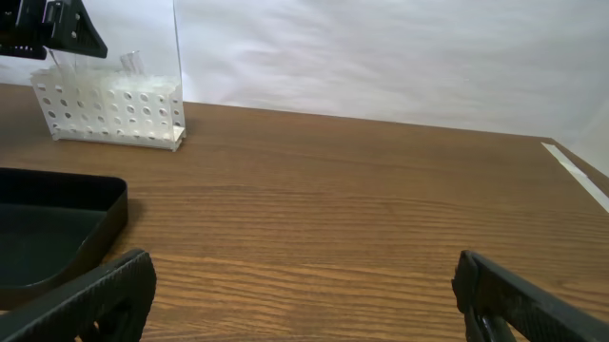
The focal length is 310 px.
> Say the depth of the point at <53, 137>. (Unit: inches)
17.6 inches
> Which is closer to where the photo was taken from, the point at <578, 284> or the point at <493, 186>?
the point at <578, 284>
> Estimate depth: the point at <475, 91>. (Unit: inches)
23.2 inches
> How far away from the viewer does the point at <47, 303> sit? (Unit: inches)
2.5 inches
> Of the point at <97, 157> and the point at <112, 235>, which one is farther from the camera?
the point at <97, 157>
